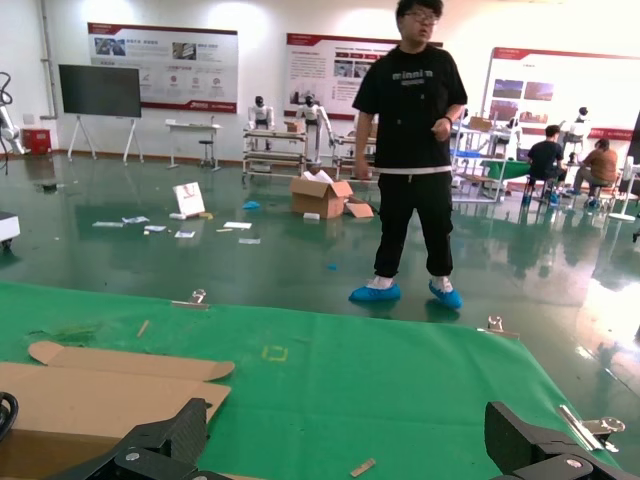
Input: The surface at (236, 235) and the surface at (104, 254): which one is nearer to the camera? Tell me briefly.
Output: Going with the surface at (104, 254).
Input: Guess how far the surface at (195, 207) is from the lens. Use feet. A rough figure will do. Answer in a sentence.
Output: It's about 13 feet away.
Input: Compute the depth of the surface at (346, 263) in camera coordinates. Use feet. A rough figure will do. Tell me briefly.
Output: Looks like 10 feet.
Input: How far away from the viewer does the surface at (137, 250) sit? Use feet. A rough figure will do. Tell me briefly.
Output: 10 feet.
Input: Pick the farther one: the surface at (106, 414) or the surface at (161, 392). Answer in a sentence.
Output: The more distant is the surface at (161, 392).
